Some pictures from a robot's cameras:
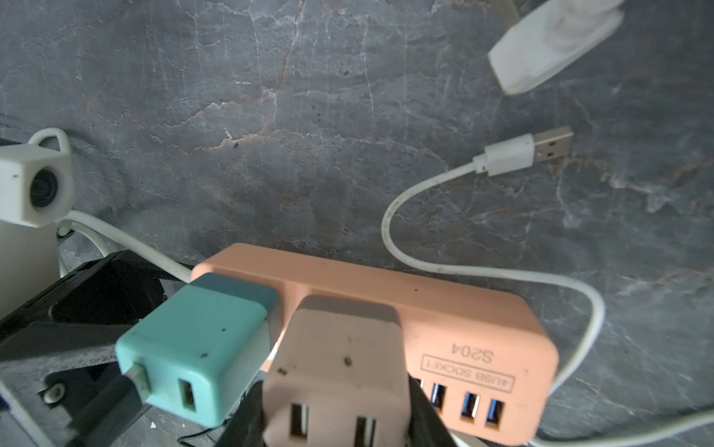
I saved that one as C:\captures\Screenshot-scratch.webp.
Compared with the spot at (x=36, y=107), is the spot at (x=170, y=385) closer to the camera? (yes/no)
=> yes
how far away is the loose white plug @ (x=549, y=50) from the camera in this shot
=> 3.4 in
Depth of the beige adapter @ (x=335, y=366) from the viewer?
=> 3.1 in
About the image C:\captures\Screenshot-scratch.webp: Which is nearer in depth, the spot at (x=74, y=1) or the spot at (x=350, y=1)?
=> the spot at (x=350, y=1)
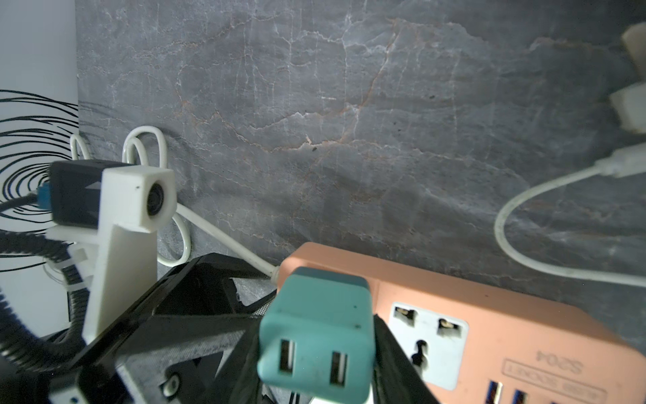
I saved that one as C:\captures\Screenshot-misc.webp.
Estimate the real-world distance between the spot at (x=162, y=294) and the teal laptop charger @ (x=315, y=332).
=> 4.2 in
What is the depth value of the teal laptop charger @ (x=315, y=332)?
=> 3.0 in
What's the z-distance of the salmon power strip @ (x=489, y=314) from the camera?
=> 3.9 in
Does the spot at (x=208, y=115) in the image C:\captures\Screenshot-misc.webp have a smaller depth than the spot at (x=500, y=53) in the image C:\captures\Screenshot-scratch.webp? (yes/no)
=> no
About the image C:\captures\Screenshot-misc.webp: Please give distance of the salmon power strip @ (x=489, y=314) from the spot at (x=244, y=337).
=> 4.0 in
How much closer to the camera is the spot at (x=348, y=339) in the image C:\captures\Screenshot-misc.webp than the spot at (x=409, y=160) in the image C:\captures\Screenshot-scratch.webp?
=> 2.6 in
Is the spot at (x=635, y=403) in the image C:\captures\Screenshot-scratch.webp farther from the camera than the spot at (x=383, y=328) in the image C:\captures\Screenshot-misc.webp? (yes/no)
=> yes
